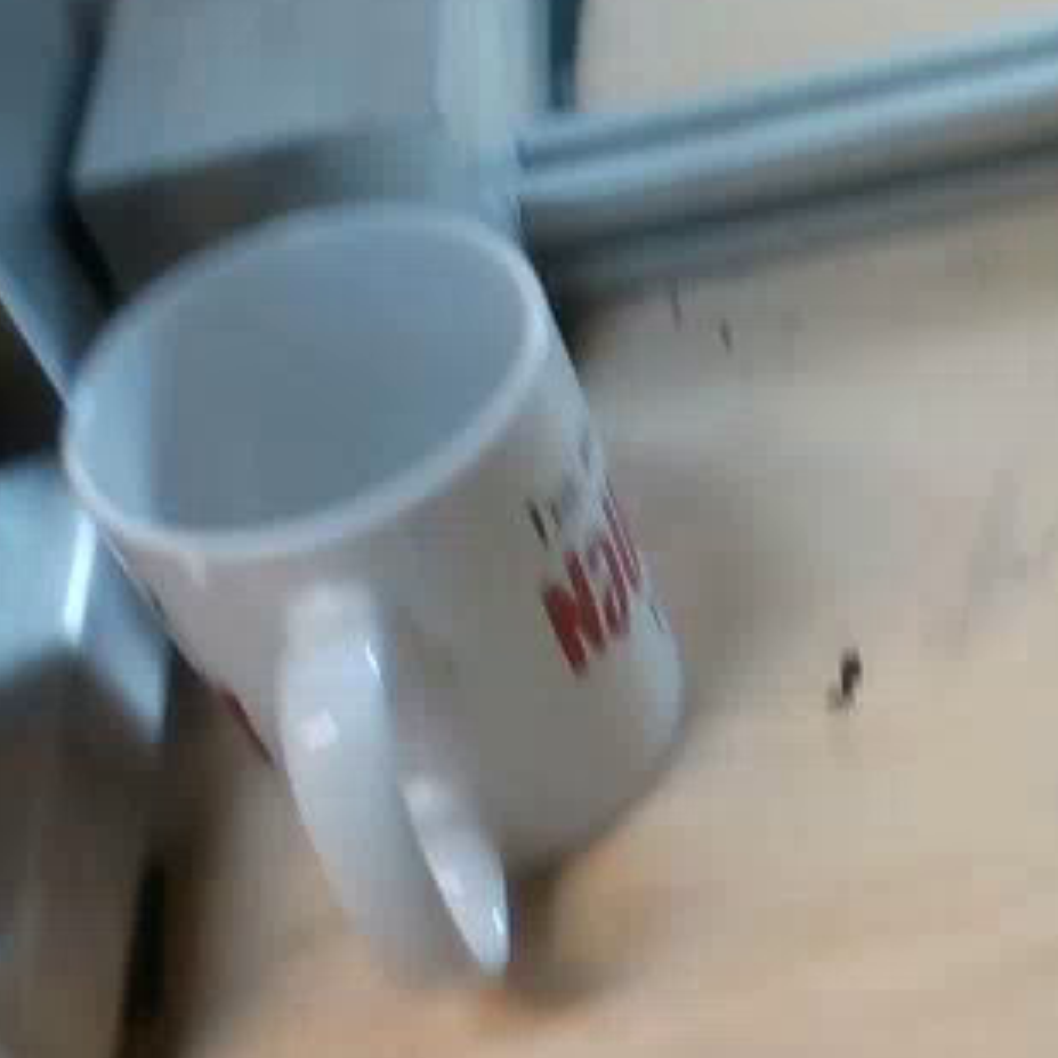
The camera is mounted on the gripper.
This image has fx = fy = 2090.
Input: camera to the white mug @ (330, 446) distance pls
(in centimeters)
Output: 38.1
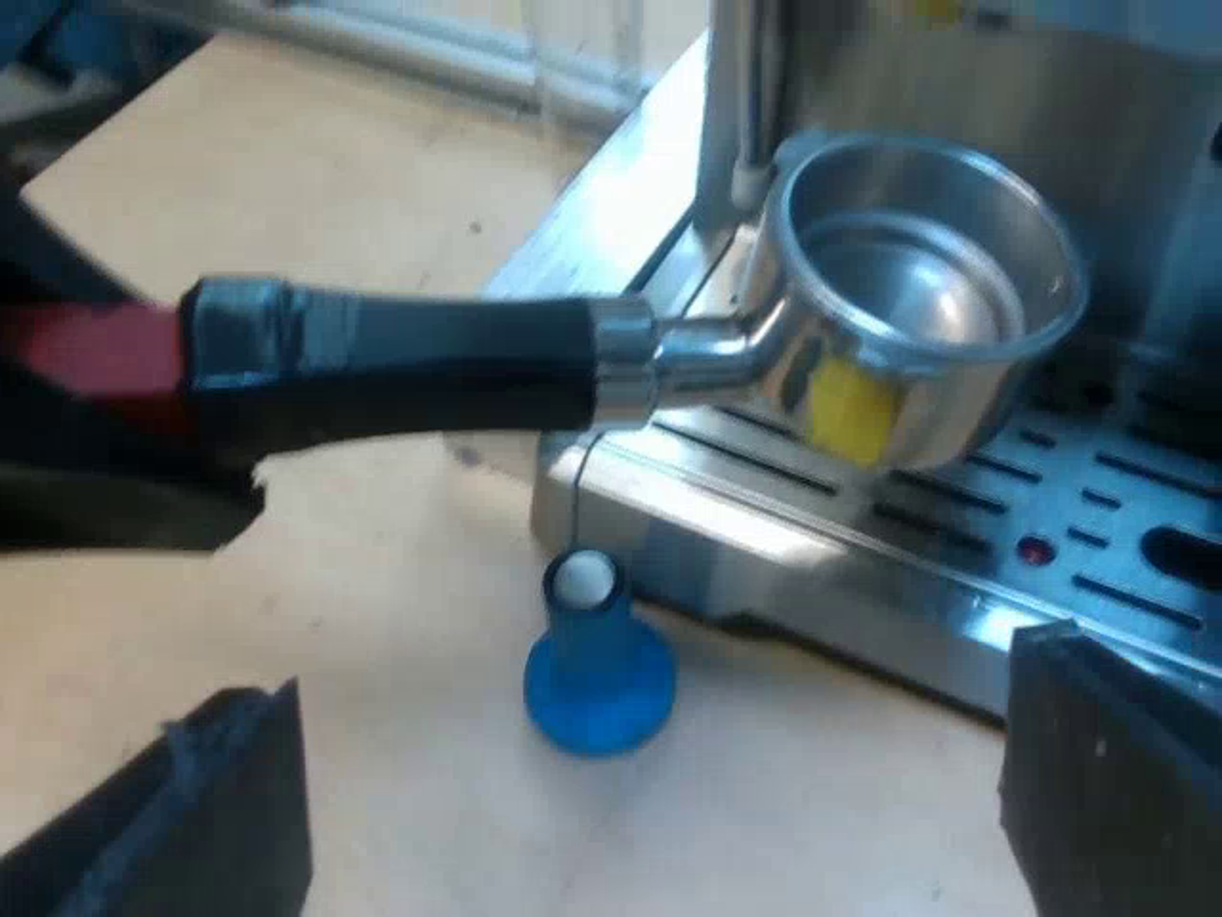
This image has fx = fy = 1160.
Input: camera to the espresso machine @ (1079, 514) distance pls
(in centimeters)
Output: 35.4
